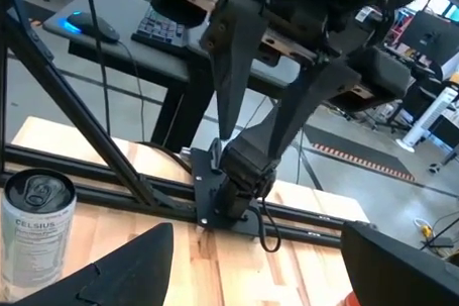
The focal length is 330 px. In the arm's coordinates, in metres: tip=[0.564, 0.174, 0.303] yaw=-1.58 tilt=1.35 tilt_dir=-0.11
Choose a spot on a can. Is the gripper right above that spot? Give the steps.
Can: pixel (38, 195)
Spot straight below the gripper: below the image
Error right in the image ≈ -0.125 m
Error up in the image ≈ 0.139 m
Image right, in the arm's axes = (cos(yaw), sin(yaw)) = (cos(-1.58), sin(-1.58)) = (-0.009, -1.000)
Image up, in the arm's axes = (-sin(yaw), cos(yaw)) = (1.000, -0.009)
Move = error right × image right + error up × image up = -0.125 × (-0.009, -1.000) + 0.139 × (1.000, -0.009) = (0.140, 0.124) m
New position = tip + move = (0.564, 0.174) + (0.140, 0.124) = (0.704, 0.298) m
Distance to move = √(0.140² + 0.124²) = 0.187 m
Lined up (within 0.02 m)? 0.187 ≥ 0.02, so no
